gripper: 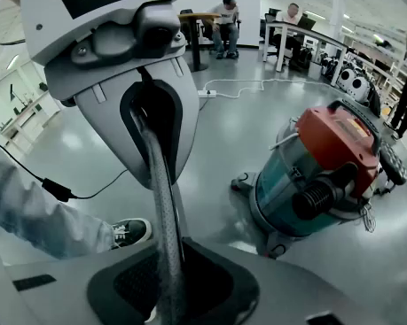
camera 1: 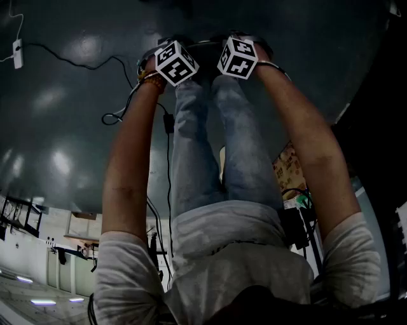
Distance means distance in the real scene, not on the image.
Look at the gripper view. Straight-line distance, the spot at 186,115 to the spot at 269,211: 40 centimeters.
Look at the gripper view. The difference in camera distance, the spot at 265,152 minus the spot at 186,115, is 57 centimeters.
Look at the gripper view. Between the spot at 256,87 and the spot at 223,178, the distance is 110 centimeters.
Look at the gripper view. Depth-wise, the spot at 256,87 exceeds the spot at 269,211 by 82 centimeters.
